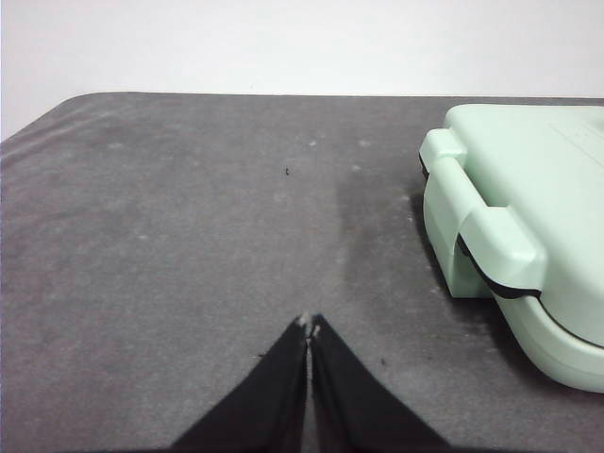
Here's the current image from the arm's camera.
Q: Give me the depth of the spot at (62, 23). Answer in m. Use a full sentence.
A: The spot at (62, 23) has a depth from the camera of 0.624 m.
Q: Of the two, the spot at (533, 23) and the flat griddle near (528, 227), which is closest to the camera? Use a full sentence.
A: When the spot at (533, 23) and the flat griddle near (528, 227) are compared by distance to the camera, the closer is the flat griddle near (528, 227).
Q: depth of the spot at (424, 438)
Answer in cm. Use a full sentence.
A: The range from the camera to the spot at (424, 438) is 6.8 cm.
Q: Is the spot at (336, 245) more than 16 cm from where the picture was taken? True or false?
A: true
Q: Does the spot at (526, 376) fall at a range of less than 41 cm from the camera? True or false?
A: true
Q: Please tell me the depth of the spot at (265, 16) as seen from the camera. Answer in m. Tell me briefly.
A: The depth of the spot at (265, 16) is 0.627 m.
